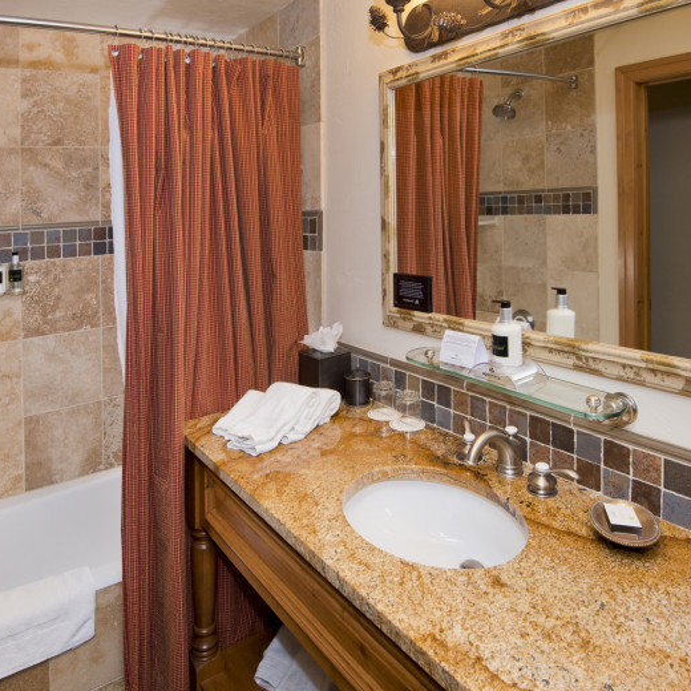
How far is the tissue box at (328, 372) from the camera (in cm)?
179.4
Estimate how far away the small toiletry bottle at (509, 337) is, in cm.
130.6
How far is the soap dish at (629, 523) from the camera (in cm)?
102.1
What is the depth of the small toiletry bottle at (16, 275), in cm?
212.3
